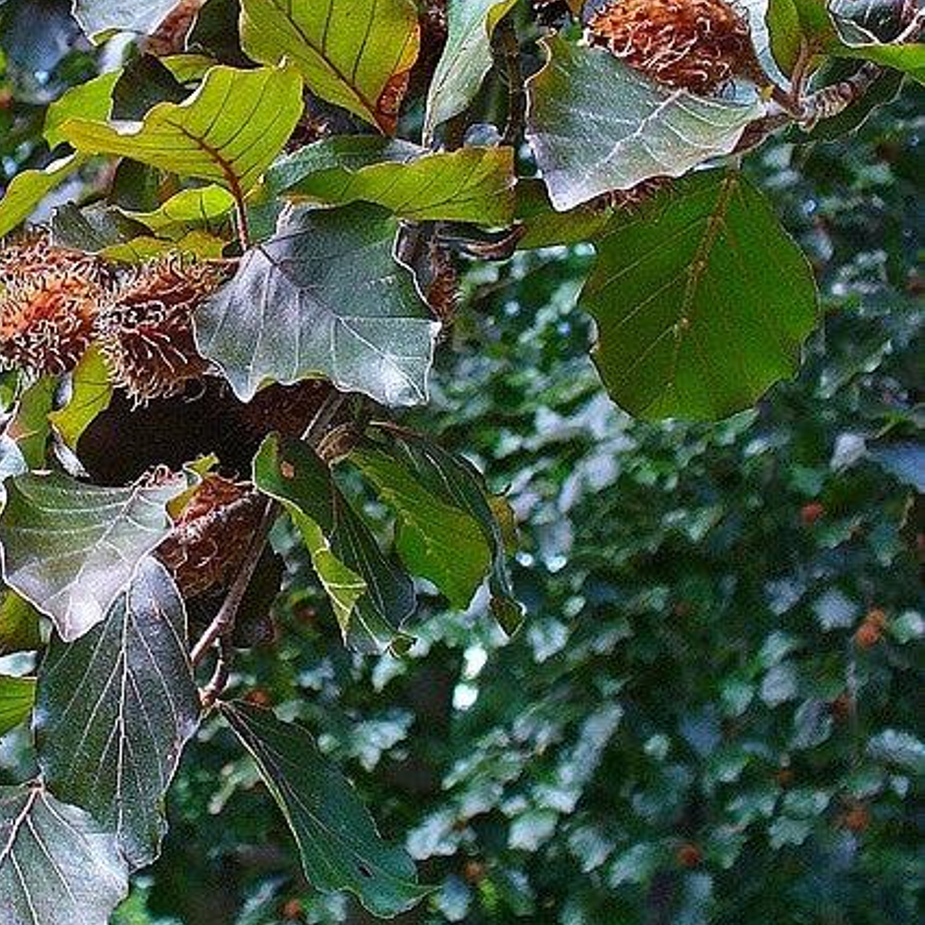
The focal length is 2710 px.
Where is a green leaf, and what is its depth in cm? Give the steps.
Position in the image: (120, 712)
Opposite edges: (129, 865), (146, 558)
Apparent size = sqrt((146 - 129)^2 + (865 - 558)^2) = 307 px
Physical size ≈ 5.9 cm
Depth = focal length * physical size / apparent size = 2710 * 5.9 / 307 = 52.1 cm
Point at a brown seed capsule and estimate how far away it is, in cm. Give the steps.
Position in the image: (675, 35)
Opposite edges: (595, 16), (751, 55)
Apparent size = sqrt((751 - 595)^2 + (55 - 16)^2) = 161 px
Physical size ≈ 3.1 cm
Depth = focal length * physical size / apparent size = 2710 * 3.1 / 161 = 52.2 cm
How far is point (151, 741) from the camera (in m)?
0.517
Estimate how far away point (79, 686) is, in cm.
52.1
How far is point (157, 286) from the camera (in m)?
0.524
